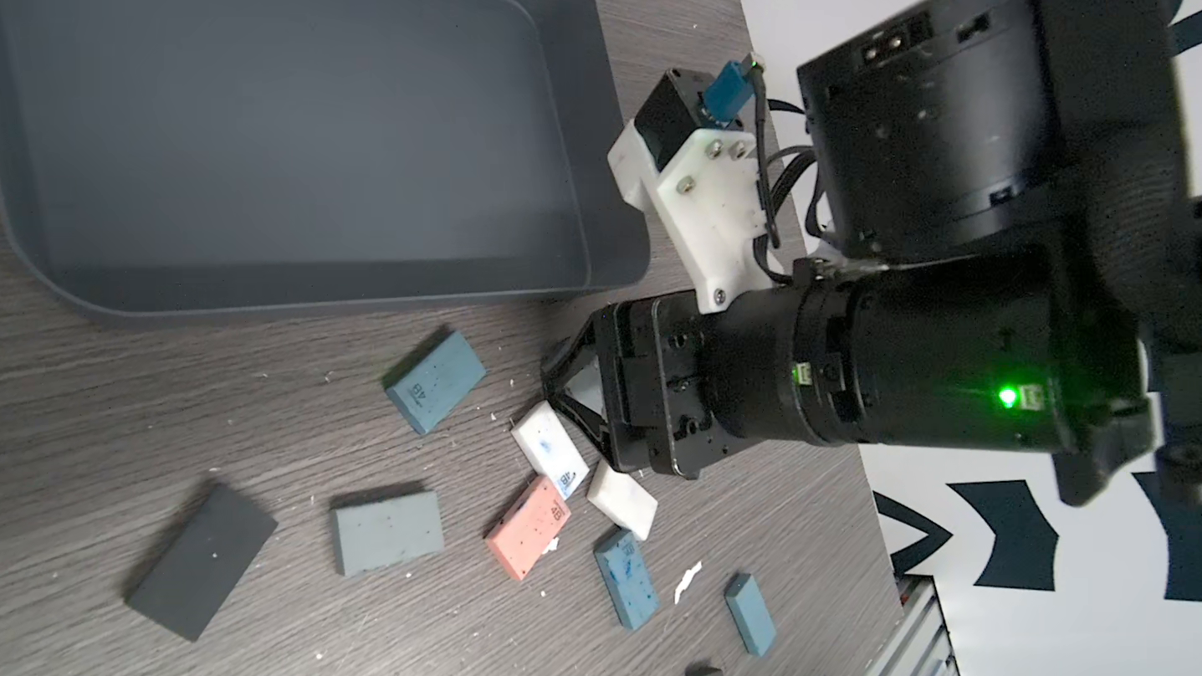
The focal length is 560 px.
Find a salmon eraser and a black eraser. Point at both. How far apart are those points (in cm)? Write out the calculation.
Salmon eraser: pixel (534, 519), depth ≈ 27.9 cm
Black eraser: pixel (199, 569), depth ≈ 19.0 cm
Difference across the image ≈ 11.6 cm
Depth difference = 27.9 − 19.0 = 8.9 cm
Distance = √(difference across the image² + depth difference²) = √(11.6² + 8.9²) = 14.6 cm
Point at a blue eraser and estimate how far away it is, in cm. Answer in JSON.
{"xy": [445, 377], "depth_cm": 26.0}
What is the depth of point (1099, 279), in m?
0.129
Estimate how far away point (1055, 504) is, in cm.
49.6
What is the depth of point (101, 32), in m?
0.203
